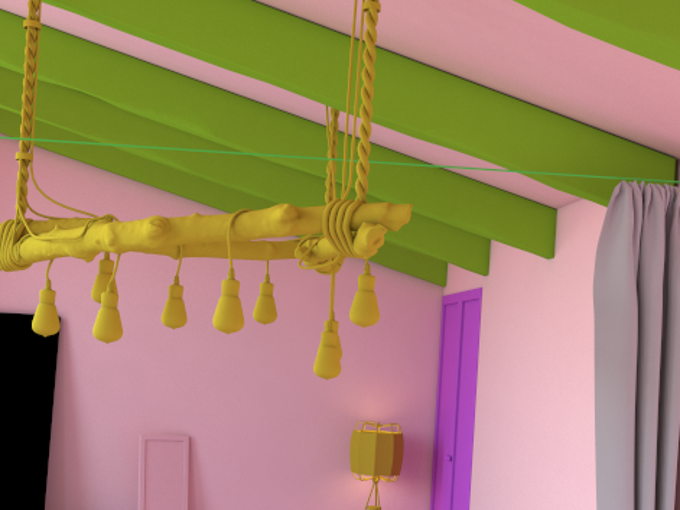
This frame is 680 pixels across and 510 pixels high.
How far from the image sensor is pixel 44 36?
7.12m

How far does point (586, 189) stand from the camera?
5282 millimetres

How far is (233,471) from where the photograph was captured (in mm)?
10694

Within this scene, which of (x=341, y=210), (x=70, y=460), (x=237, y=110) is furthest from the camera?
(x=70, y=460)

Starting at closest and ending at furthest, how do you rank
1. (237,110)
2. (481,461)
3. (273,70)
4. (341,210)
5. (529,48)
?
(341,210), (529,48), (273,70), (237,110), (481,461)

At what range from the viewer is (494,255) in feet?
29.4

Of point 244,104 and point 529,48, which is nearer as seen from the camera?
point 529,48

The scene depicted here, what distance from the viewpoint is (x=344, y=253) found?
4.17 m

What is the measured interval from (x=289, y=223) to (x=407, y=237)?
5009 millimetres

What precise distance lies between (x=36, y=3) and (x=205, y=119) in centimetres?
212

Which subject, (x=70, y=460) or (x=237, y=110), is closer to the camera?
(x=237, y=110)

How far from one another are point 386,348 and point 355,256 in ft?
22.3

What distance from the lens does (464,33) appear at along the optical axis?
185 inches

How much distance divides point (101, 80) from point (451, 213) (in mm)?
2040

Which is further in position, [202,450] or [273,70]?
[202,450]

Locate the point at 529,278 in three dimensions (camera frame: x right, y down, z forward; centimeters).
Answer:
(117, 14, 788)

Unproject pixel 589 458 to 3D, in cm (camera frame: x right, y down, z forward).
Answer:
(125, 102, 629)

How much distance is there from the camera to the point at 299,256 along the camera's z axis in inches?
182

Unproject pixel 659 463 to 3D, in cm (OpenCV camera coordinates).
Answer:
(127, 83, 500)

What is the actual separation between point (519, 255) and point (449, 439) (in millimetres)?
2552

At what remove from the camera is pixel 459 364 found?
1000 cm

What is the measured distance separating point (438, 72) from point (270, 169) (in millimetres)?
3869

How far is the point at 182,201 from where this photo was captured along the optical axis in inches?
426
